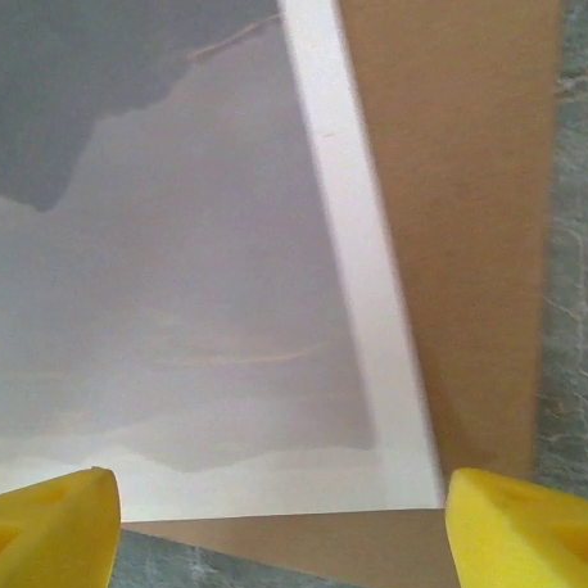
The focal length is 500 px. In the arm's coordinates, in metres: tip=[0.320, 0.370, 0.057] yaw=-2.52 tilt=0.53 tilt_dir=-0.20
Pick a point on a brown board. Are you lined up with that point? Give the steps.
Brown board: pixel (457, 76)
Where the gripper would land: (335, 435)
Gap right in the picture: about 0.027 m
Gap up in the picture: about 0.084 m
Picture right, in the arm's axes = (cos(yaw), sin(yaw)) = (cos(-2.52), sin(-2.52)) = (-0.813, -0.582)
Picture up, in the arm's axes = (-sin(yaw), cos(yaw)) = (0.582, -0.813)
Move = gap right * picture right + gap up * picture up = 0.027 * (-0.813, -0.582) + 0.084 * (0.582, -0.813) = (0.027, -0.084) m
Target = tip + move = (0.320, 0.370) + (0.027, -0.084) = (0.347, 0.286) m
Distance to move = sqrt(0.027^2 + (-0.084)^2) = 0.088 m
Lined up (within 0.02 m)? 0.088 >= 0.02, so no
